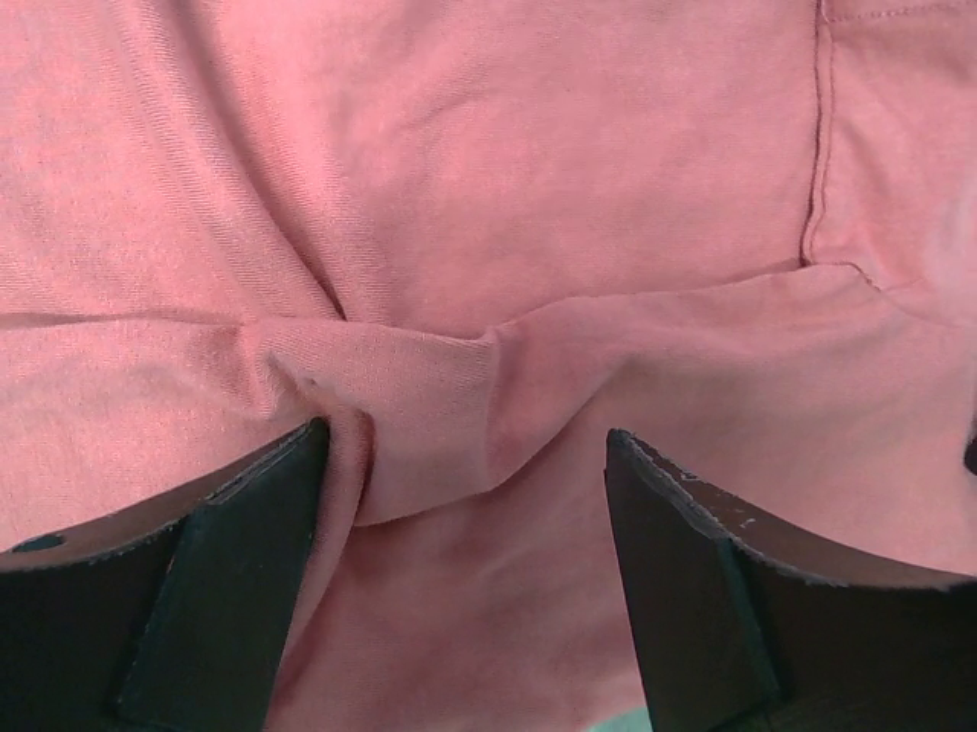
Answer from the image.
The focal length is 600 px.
Q1. How far to go forward till I'm level with the pink cloth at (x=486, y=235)?
Options: 3.9 cm | 6.4 cm | 17.6 cm | 10.6 cm
A1. 3.9 cm

Q2. Find the left/right offset of the pink cloth relative to the tips of the gripper.
A2. right 0.5 cm

